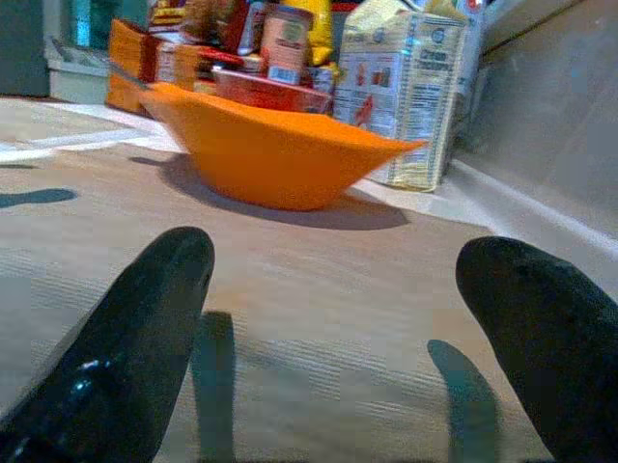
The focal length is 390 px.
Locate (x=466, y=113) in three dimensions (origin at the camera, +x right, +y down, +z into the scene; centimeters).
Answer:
(23.5, -17.0, 57.7)

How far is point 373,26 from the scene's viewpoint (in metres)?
0.42

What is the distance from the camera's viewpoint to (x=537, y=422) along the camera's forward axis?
75mm

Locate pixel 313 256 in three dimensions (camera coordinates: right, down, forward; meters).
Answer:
(0.002, 0.013, 0.186)

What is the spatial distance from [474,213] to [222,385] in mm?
325

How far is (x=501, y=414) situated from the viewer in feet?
0.37

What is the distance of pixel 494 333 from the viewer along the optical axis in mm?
87

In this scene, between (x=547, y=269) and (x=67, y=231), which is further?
(x=67, y=231)

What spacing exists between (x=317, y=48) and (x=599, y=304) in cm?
50.2

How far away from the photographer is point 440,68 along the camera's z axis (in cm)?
40.2

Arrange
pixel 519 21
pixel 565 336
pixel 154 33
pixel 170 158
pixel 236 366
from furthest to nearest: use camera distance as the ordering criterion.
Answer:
pixel 154 33 > pixel 519 21 > pixel 170 158 > pixel 236 366 > pixel 565 336

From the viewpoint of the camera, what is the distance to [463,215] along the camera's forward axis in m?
0.36

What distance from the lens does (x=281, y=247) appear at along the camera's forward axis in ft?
0.62

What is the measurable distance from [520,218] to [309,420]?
260 mm

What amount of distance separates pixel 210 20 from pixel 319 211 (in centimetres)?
38.1

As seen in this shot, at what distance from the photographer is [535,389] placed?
7.4 centimetres

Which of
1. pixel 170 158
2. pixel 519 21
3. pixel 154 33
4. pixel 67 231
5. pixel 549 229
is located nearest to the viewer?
pixel 67 231

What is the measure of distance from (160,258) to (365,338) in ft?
0.24

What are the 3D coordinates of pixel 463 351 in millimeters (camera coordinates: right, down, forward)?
(52, 41, 130)

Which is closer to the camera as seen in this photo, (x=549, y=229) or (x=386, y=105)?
(x=549, y=229)

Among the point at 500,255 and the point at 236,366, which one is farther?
the point at 236,366

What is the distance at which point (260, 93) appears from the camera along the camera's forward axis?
37.6 cm

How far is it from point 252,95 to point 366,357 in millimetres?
319
